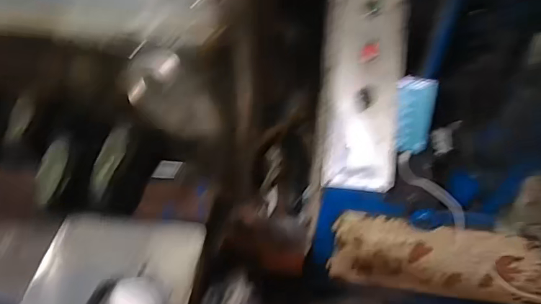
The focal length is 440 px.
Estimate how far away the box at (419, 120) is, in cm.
89.4
